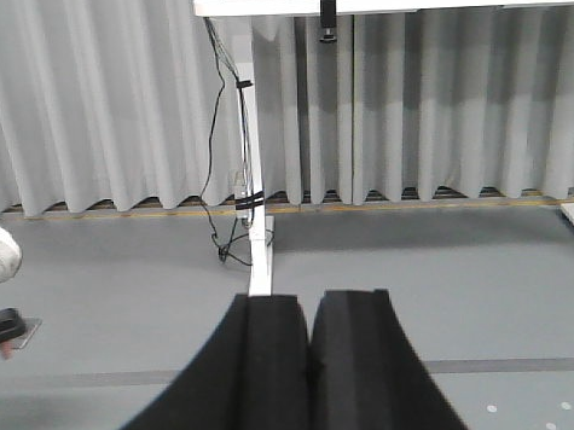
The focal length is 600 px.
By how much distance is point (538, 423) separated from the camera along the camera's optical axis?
4.080 feet

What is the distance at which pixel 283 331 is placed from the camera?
107 mm

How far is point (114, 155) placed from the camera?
2045 millimetres

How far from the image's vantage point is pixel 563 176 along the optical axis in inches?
80.40

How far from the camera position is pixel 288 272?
1798 millimetres

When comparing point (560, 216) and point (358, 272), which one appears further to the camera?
point (560, 216)

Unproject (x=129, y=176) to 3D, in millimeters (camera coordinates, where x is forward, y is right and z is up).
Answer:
(2119, -548, 135)

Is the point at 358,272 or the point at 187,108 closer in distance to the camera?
the point at 358,272

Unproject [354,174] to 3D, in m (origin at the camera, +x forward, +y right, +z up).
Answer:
(2.041, 0.234, 0.139)

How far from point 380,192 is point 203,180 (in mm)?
631

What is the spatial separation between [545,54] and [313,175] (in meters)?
0.848

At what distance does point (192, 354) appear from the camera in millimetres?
1488

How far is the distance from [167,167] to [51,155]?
1.327 feet

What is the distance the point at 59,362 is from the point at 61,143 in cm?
82.0

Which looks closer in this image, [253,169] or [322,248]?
[253,169]

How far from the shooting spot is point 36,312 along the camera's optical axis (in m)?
1.674

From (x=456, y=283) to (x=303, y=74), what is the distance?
2.625ft

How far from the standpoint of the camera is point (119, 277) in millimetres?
1804

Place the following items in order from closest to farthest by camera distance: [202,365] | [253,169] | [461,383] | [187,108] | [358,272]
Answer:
[202,365] → [461,383] → [253,169] → [358,272] → [187,108]

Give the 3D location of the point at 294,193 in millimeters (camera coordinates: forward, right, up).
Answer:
(2094, 27, 74)

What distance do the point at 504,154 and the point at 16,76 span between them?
1643 millimetres

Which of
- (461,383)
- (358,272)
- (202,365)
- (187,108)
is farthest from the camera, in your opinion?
(187,108)

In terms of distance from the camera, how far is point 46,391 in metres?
1.409
